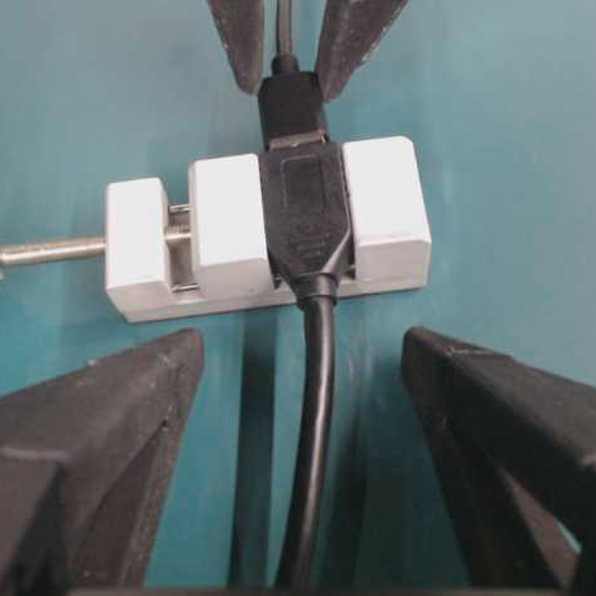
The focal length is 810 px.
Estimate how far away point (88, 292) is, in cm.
18.0
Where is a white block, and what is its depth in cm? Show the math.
Pixel: (223, 191)
Endpoints: (218, 159), (235, 296)
Span in pixels = sqrt((235 - 218)^2 + (296 - 159)^2) = 138 px
Actual span: about 2.7 cm
Distance from the camera = focal length * actual span / span in pixels = 810 * 2.7 / 138 = 15.8 cm
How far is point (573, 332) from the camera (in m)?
0.17
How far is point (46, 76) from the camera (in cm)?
21.0
